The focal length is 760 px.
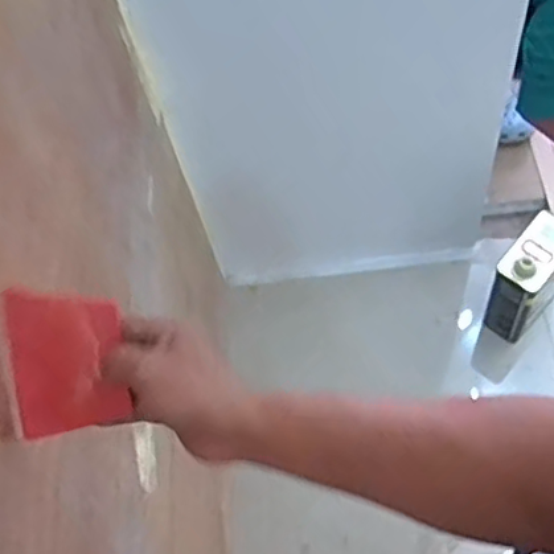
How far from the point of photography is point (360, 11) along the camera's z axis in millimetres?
1260

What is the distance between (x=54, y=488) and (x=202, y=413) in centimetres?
20.5

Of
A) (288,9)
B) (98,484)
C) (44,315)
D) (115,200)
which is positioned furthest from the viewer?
(288,9)

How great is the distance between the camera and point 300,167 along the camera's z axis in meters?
1.532

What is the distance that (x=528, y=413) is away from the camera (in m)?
0.422

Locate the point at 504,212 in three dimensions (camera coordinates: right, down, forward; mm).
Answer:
(520, -148, 1691)

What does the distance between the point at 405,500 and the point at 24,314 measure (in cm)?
28.4

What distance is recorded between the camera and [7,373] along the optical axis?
1.811 feet

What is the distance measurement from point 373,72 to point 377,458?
3.319ft

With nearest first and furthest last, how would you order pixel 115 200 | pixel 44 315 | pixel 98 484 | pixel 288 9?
pixel 44 315 < pixel 98 484 < pixel 115 200 < pixel 288 9

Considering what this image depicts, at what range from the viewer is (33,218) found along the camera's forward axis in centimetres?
63.4

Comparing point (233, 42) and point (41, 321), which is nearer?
point (41, 321)

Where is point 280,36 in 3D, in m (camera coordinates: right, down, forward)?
(0.008, -0.434, 1.359)

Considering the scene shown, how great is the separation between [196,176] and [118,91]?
0.650m

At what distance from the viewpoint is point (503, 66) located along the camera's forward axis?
47.38 inches

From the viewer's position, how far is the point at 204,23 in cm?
137.6

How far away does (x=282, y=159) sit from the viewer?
1.532 metres

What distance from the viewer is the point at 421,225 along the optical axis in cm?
159.8

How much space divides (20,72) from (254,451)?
1.224ft

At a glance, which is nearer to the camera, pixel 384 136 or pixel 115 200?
pixel 115 200

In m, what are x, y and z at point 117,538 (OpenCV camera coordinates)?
(-0.151, 0.250, 0.753)

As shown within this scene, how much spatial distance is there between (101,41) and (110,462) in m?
0.464

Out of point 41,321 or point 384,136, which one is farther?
point 384,136
